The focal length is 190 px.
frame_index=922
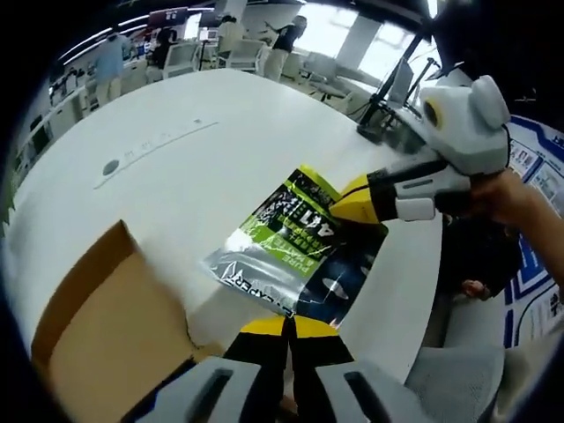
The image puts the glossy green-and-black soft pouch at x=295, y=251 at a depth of 15.6 centimetres.
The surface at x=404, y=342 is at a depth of 19.9 centimetres.
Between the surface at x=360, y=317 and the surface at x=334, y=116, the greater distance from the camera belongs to the surface at x=334, y=116.
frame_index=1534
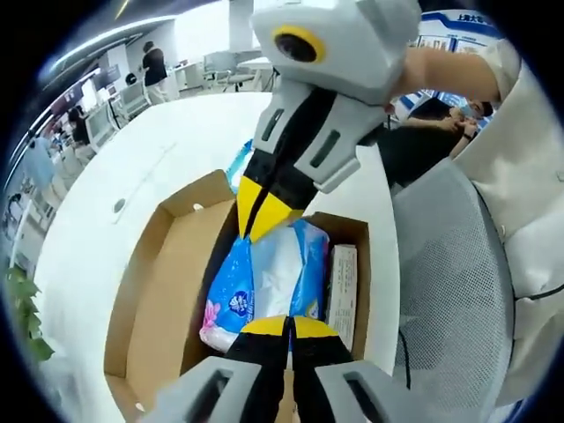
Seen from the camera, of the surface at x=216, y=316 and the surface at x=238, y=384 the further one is the surface at x=216, y=316.
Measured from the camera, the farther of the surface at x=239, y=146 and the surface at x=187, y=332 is the surface at x=239, y=146.
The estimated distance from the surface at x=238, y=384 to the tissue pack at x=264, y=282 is 9.6 centimetres.
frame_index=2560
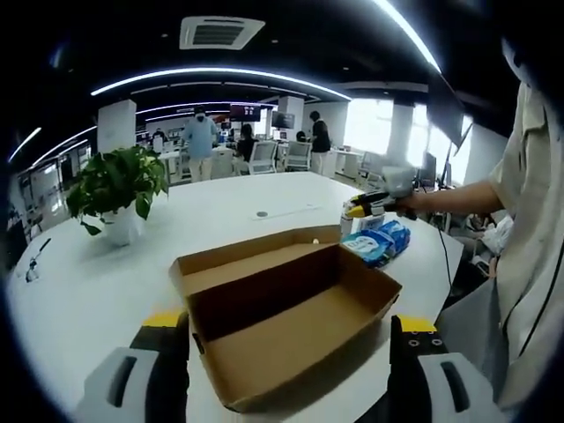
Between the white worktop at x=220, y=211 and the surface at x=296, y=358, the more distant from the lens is the white worktop at x=220, y=211.
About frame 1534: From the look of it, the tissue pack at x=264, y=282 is 13.8 centimetres from the camera.
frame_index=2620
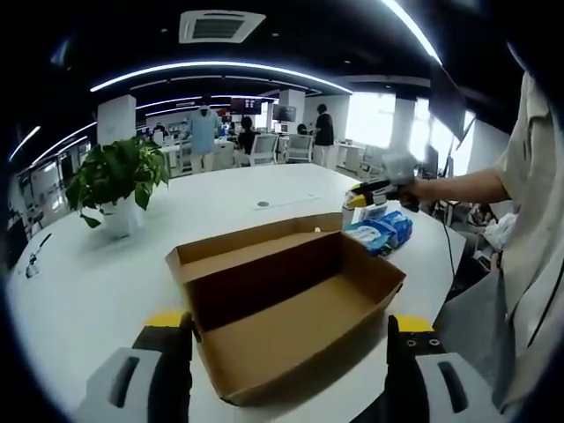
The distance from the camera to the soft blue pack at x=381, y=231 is 45.4 centimetres.
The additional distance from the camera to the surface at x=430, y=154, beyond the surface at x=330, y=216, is 44.9 centimetres.
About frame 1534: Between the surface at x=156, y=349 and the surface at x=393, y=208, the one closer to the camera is the surface at x=156, y=349.
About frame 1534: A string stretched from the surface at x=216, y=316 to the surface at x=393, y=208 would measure 36.5 centimetres.
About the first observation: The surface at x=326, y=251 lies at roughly 16.0 centimetres from the camera.
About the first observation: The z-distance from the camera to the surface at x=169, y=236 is 19.0 centimetres.
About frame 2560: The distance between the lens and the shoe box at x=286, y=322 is 28.6 centimetres.
